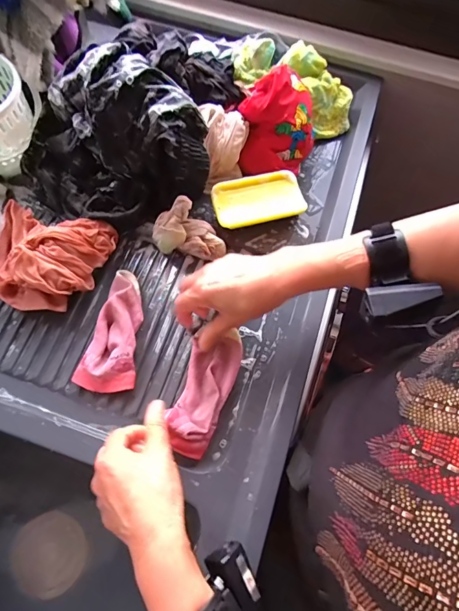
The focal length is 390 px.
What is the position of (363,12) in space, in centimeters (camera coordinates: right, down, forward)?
(20.8, -45.6, 60.3)

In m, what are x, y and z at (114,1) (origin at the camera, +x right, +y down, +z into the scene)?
(-0.171, -0.453, 0.579)

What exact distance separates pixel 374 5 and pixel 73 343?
0.661 metres

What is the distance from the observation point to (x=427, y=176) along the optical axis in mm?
939

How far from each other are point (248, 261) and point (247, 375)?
13.6 cm

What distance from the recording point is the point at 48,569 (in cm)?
52.7

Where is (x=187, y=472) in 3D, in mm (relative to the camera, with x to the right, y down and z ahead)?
(-45, 179, 416)

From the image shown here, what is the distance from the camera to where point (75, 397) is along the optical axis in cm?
45.2

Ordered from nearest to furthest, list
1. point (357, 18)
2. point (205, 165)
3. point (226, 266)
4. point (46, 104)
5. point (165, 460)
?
point (165, 460)
point (226, 266)
point (205, 165)
point (46, 104)
point (357, 18)

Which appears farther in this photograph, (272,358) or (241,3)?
(241,3)

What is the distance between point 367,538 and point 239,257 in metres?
0.295

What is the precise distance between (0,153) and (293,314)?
44.0cm

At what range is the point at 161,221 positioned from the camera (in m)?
0.481

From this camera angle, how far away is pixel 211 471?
1.359ft

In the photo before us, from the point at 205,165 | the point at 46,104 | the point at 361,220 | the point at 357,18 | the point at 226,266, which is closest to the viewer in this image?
the point at 226,266

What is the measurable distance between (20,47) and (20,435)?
47.7cm

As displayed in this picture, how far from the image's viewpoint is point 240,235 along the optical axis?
1.710 feet

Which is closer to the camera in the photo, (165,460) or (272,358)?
(165,460)

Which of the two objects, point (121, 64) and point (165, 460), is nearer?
point (165, 460)

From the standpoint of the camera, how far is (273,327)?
47.9 cm

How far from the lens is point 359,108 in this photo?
61.0cm

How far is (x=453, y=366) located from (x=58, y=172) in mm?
529

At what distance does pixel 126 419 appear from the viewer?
44.9cm
